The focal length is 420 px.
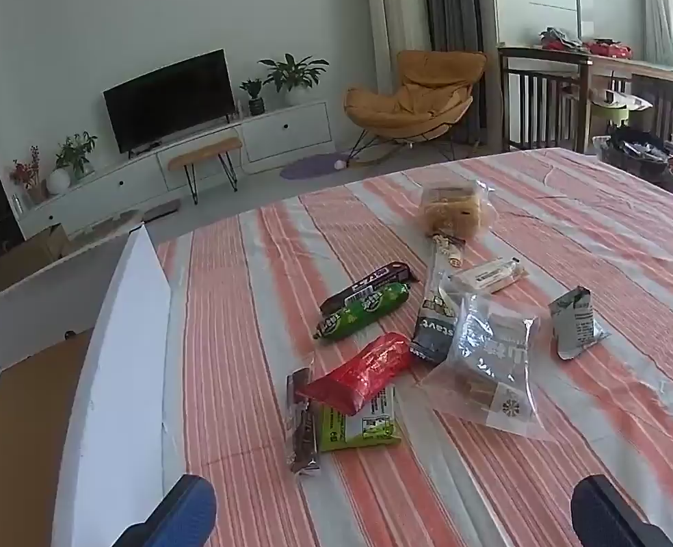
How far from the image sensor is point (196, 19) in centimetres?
244.6

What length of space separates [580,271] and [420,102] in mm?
2021

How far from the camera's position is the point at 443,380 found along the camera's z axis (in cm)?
28.5

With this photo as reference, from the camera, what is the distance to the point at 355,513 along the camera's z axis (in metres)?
0.226

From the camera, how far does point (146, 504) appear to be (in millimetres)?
226

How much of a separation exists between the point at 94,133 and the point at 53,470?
9.726ft

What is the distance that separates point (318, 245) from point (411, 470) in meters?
0.351

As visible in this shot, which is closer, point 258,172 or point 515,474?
point 515,474

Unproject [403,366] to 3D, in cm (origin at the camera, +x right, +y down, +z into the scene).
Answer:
(5.0, 7.0, 31.0)

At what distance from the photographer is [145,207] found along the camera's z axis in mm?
2711

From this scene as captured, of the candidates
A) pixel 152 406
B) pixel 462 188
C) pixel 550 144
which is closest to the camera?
pixel 152 406

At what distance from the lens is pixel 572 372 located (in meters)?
0.289

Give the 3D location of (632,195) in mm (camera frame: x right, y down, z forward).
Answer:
(478, -156, 571)

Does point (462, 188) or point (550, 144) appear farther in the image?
point (550, 144)

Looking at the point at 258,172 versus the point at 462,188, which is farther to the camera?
the point at 258,172

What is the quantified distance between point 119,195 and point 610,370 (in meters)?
2.983

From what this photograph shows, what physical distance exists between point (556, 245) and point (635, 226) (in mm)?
152

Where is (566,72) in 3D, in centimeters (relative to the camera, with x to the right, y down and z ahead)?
(118.8, -118.1, 189.2)

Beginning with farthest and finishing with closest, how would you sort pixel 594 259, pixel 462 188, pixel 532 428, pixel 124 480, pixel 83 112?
pixel 83 112 > pixel 462 188 > pixel 594 259 > pixel 532 428 > pixel 124 480

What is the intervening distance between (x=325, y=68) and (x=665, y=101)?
2.502 m

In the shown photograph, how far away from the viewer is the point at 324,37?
107.13 inches

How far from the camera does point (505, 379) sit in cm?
27.2

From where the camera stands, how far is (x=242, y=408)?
1.066ft
